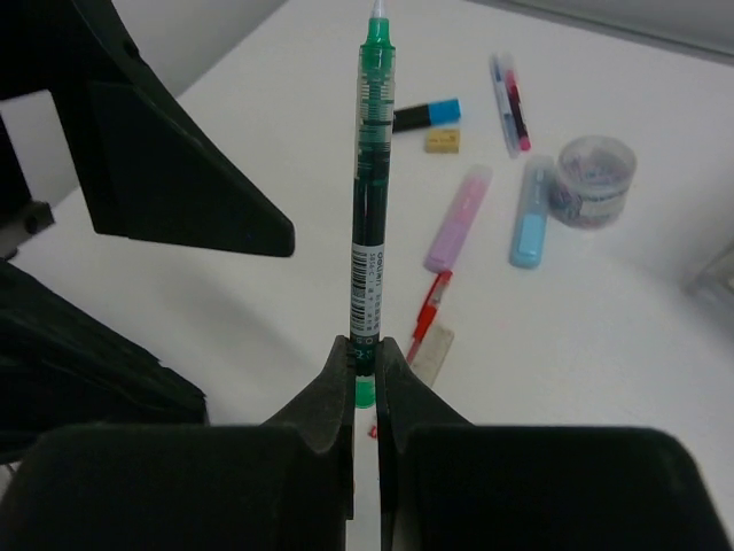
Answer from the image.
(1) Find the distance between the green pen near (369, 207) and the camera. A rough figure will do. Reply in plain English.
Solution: That's 12 cm.
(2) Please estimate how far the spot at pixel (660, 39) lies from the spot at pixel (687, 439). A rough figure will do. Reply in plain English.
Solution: About 45 cm apart.
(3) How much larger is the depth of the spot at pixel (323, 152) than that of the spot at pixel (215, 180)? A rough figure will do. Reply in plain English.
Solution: My estimate is 34 cm.
